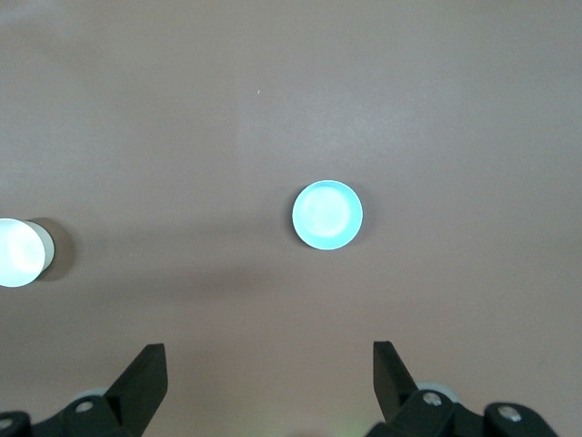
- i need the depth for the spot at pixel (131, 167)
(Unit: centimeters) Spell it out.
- Sixty-three centimetres.
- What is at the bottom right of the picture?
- It is one of the gripper's fingers, fitted with round metal screws.
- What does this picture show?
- Two round, pale blue-white, cup- or bowl-like objects sit on a plain greyish surface, with two dark gripper fingers at the bottom edge.
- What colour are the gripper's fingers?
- Black
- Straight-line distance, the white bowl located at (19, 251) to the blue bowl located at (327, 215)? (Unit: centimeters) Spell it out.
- Fifty-five centimetres.
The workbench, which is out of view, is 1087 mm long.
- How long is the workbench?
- 1087 mm
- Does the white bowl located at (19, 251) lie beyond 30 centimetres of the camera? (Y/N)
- Y.
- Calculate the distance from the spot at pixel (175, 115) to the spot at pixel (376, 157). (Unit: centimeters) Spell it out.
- Thirty-six centimetres.
